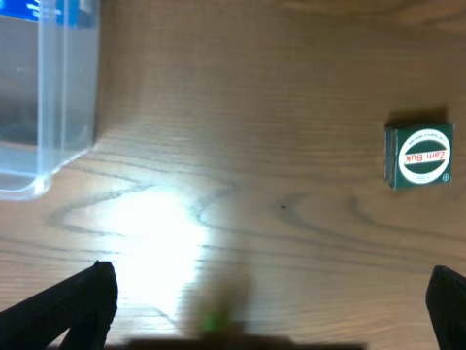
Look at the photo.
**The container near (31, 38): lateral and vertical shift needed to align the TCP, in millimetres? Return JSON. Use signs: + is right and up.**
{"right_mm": -213, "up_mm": 65}

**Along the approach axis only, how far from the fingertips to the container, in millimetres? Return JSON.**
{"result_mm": 227}

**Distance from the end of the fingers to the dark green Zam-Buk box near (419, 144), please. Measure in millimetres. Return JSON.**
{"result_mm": 273}

